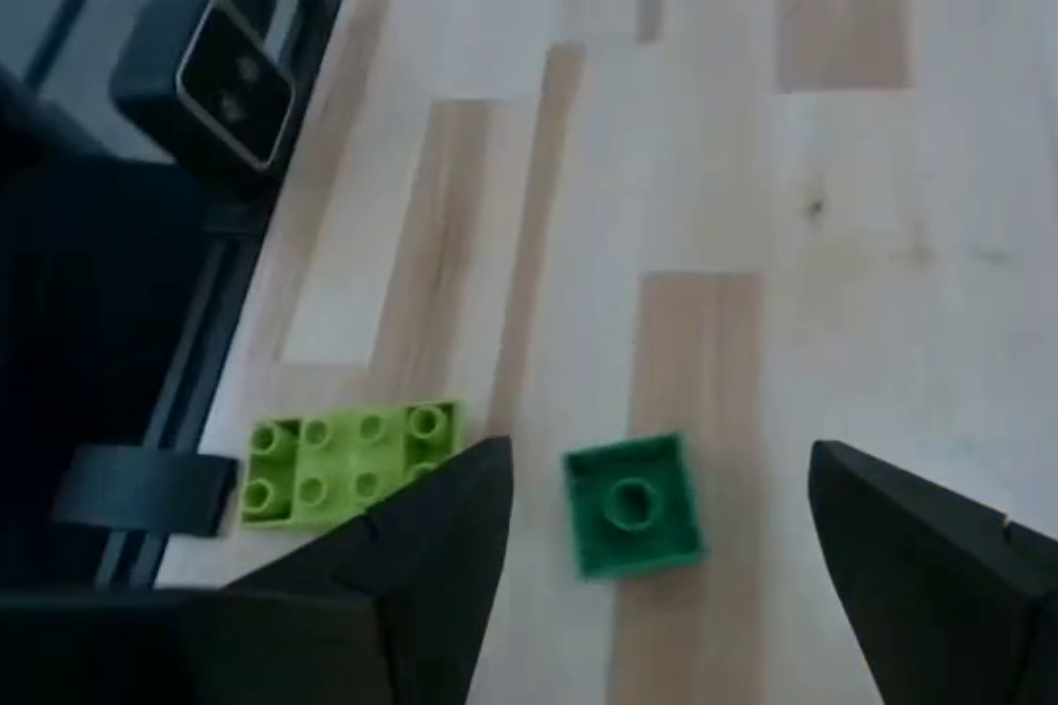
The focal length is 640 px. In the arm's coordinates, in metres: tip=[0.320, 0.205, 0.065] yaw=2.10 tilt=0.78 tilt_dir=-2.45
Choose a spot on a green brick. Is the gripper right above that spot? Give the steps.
Green brick: pixel (631, 496)
Where the gripper would land: (681, 521)
Error right in the image ≈ -0.013 m
Error up in the image ≈ 0.006 m
Image right, in the arm's axes = (cos(yaw), sin(yaw)) = (cos(2.10), sin(2.10)) = (-0.505, 0.863)
Image up, in the arm's axes = (-sin(yaw), cos(yaw)) = (-0.863, -0.505)
Move = error right · image right + error up · image up = -0.013 · (-0.505, 0.863) + 0.006 · (-0.863, -0.505) = (0.001, -0.014) m
Goal = tip + move = (0.320, 0.205) + (0.001, -0.014) = (0.321, 0.191) m
Length of the move = √(0.001² + (-0.014)²) = 0.014 m
Lined up (within 0.02 m)? 0.014 < 0.02, so yes
